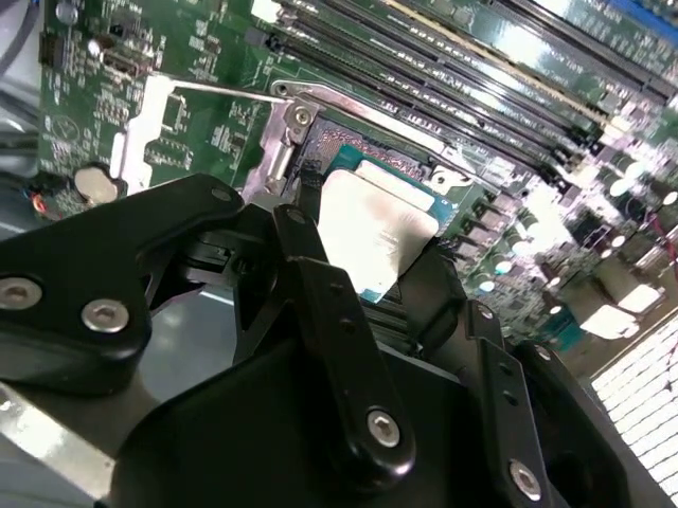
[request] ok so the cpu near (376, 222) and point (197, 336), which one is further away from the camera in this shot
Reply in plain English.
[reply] Ranking the cpu near (376, 222) and point (197, 336) by depth, the farther comes out as point (197, 336).
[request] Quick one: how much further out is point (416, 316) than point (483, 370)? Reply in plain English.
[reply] Point (416, 316) is farther from the camera than point (483, 370) by 5.0 centimetres.
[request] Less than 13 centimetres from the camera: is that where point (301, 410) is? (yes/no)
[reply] yes
